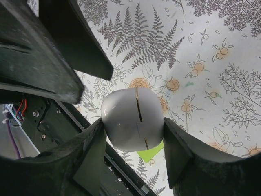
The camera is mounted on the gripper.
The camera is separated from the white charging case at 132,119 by 0.118 metres.
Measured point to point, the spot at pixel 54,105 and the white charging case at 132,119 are 0.314 metres apart.
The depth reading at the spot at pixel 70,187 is 0.064 metres.
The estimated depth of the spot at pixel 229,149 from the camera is 0.229 metres.
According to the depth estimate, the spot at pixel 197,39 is 0.243 metres from the camera.
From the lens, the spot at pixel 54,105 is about 0.386 metres away.
